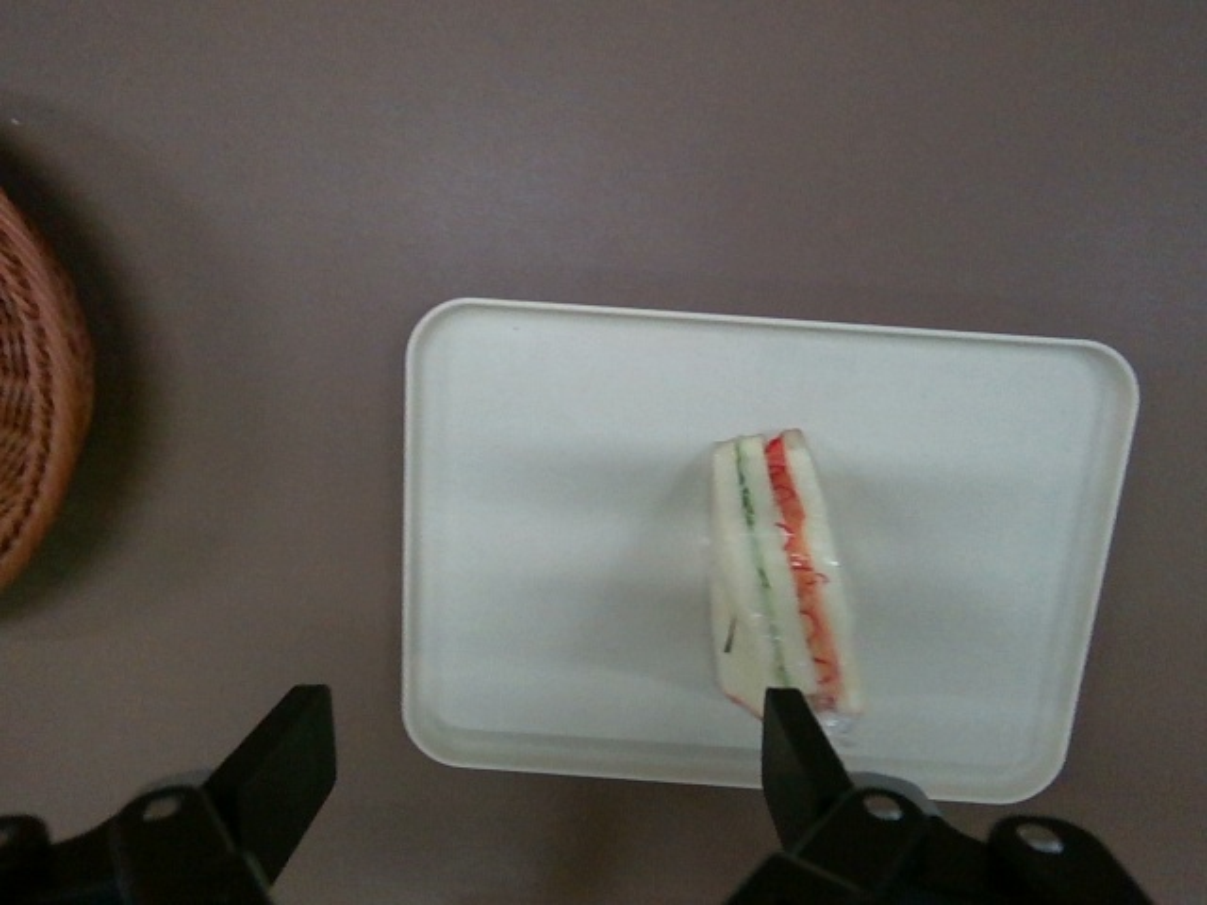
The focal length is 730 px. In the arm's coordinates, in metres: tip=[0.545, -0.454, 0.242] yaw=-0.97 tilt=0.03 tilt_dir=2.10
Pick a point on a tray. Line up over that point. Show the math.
Tray: at (549, 491)
Where the gripper would land: (596, 486)
Error right in the image: about -0.026 m
Error up in the image: about -0.002 m
Image right, in the arm's axes = (cos(yaw), sin(yaw)) = (cos(-0.97), sin(-0.97)) = (0.565, -0.825)
Image up, in the arm's axes = (-sin(yaw), cos(yaw)) = (0.825, 0.565)
Move = error right * image right + error up * image up = -0.026 * (0.565, -0.825) + (-0.002) * (0.825, 0.565) = (-0.016, 0.020) m
New position = tip + move = (0.545, -0.454) + (-0.016, 0.020) = (0.529, -0.434) m
Length of the move = sqrt((-0.016)^2 + 0.020^2) = 0.026 m
Lined up before moving (within 0.02 m)? 0.026 >= 0.02, so no
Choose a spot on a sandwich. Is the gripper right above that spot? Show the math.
Sandwich: at (783, 575)
Where the gripper would land: (596, 486)
Error right in the image: about 0.088 m
Error up in the image: about -0.030 m
Image right, in the arm's axes = (cos(yaw), sin(yaw)) = (cos(-0.97), sin(-0.97)) = (0.565, -0.825)
Image up, in the arm's axes = (-sin(yaw), cos(yaw)) = (0.825, 0.565)
Move = error right * image right + error up * image up = 0.088 * (0.565, -0.825) + (-0.030) * (0.825, 0.565) = (0.025, -0.090) m
New position = tip + move = (0.545, -0.454) + (0.025, -0.090) = (0.570, -0.544) m
Length of the move = sqrt(0.025^2 + (-0.090)^2) = 0.093 m
Lined up (within 0.02 m)? 0.093 >= 0.02, so no
